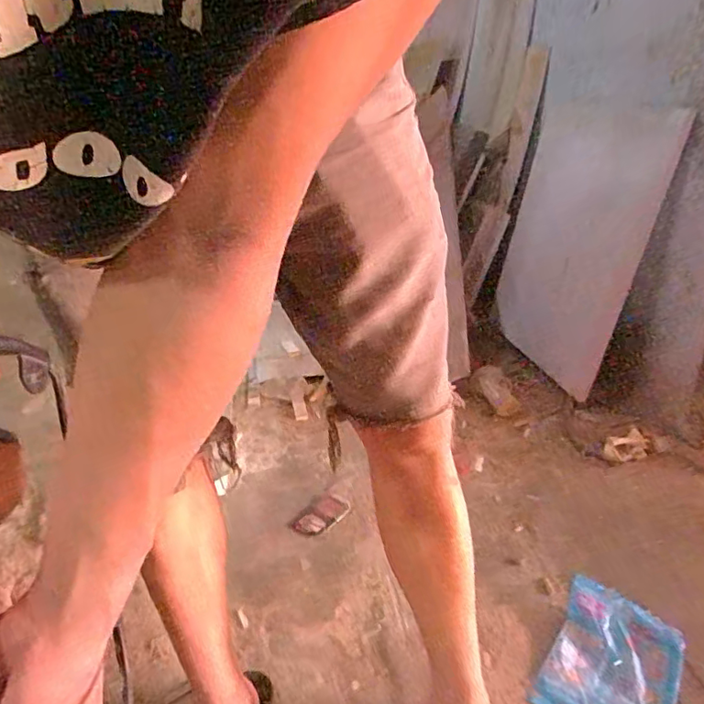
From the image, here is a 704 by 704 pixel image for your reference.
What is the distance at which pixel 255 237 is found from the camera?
0.826 feet

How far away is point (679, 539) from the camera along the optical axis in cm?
97.2

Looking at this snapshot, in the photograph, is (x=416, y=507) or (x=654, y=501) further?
(x=654, y=501)

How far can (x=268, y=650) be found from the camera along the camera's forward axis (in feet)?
2.624

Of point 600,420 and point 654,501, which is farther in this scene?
point 600,420

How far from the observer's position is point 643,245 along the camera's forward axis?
3.863 ft

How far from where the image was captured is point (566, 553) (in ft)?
3.109

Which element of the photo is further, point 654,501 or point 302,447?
point 302,447

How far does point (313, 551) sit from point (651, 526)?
63.4 cm

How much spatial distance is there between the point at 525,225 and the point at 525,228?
0.48 inches

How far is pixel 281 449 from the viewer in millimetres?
1217

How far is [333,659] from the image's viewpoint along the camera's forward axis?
0.791 metres

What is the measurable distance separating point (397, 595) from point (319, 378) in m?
0.739

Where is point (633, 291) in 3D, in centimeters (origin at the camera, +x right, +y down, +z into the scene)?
(63.6, -13.7, 120.6)

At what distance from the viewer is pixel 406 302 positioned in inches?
18.80

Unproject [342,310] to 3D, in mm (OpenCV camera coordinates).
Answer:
(-8, -36, 467)

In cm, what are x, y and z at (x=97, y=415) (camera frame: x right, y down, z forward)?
(-13.6, 3.4, 29.3)

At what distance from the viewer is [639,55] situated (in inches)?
47.04

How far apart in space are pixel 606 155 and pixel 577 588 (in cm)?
98.7

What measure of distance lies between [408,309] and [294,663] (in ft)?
1.954

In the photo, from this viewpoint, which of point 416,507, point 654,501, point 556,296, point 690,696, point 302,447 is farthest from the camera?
point 556,296

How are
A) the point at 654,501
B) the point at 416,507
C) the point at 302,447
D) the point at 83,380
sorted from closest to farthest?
the point at 83,380
the point at 416,507
the point at 654,501
the point at 302,447

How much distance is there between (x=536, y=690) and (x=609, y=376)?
2.490 ft
